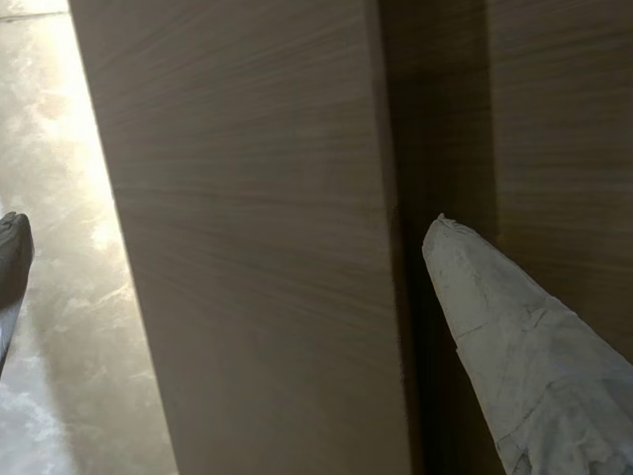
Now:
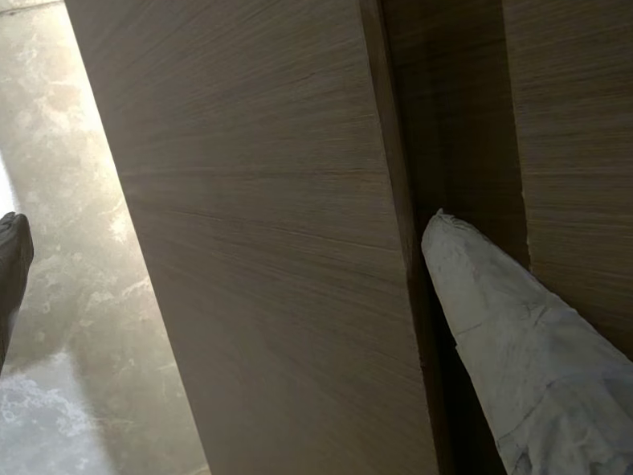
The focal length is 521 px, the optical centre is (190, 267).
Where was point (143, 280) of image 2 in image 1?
[119, 289]
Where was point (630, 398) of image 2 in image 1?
on the gripper
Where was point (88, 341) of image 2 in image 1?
[62, 346]
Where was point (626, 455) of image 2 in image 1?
on the gripper
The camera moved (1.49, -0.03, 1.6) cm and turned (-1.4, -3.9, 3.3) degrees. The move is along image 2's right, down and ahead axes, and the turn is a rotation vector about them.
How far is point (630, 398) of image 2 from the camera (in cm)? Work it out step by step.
Match in image 1: it moves with the camera, so can't triangulate
Depth ≈ 6.7 cm
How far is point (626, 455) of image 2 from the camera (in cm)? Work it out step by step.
Match in image 1: it moves with the camera, so can't triangulate
Depth ≈ 6.2 cm
